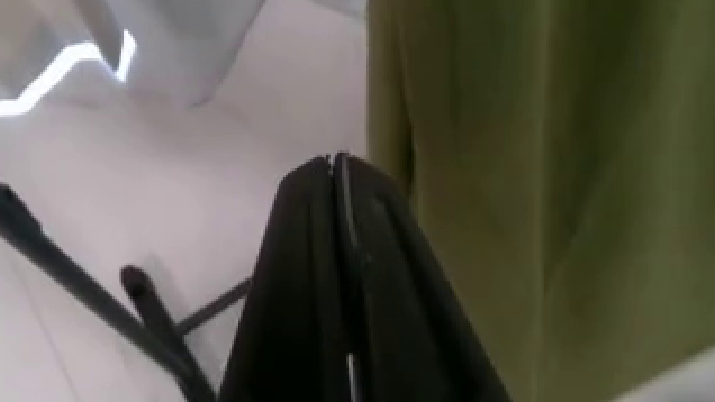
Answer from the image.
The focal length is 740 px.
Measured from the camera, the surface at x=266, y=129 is 119.8 cm away.
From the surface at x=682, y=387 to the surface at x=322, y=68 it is 71.4 cm.
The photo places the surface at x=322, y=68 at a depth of 125.1 cm.
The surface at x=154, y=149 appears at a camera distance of 120.0 cm.
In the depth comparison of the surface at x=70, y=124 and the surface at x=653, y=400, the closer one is the surface at x=653, y=400.
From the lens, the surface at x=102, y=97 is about 126.9 cm away.
